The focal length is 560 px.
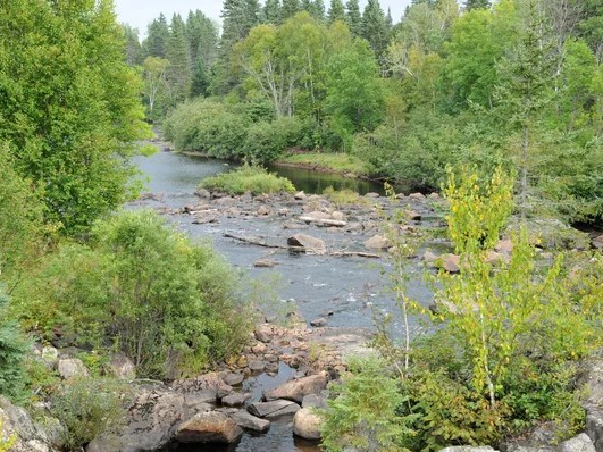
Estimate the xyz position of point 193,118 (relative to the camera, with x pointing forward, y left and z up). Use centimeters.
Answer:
(7037, 1353, 1346)

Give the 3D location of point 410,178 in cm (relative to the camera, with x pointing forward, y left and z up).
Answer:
(4498, -872, 377)

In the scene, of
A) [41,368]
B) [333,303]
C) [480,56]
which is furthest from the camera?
[480,56]

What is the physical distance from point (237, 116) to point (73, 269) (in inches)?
2151

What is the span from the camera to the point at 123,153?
2279 centimetres

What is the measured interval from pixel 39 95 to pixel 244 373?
11548mm

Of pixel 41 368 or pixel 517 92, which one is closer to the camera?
pixel 41 368

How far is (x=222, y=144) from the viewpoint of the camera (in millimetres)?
64704

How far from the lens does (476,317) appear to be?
849 centimetres

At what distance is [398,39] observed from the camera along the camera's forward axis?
7100 centimetres

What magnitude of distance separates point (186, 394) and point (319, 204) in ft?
80.7

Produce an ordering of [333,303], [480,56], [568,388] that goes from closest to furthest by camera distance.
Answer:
[568,388], [333,303], [480,56]

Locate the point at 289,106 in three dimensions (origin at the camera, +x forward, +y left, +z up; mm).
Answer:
(68305, 1522, 14572)

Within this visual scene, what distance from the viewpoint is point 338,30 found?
219ft

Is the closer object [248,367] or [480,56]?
[248,367]

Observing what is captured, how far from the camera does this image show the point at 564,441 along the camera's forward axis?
24.9ft

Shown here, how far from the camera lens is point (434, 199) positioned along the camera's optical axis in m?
38.3

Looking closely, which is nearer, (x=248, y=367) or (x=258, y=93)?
(x=248, y=367)

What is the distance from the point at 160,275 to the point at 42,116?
9.08 meters

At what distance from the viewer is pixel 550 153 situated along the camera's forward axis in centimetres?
2241

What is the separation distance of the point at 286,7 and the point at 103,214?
64927mm

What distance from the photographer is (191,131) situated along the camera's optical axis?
69.4 meters

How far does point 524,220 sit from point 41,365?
49.6ft
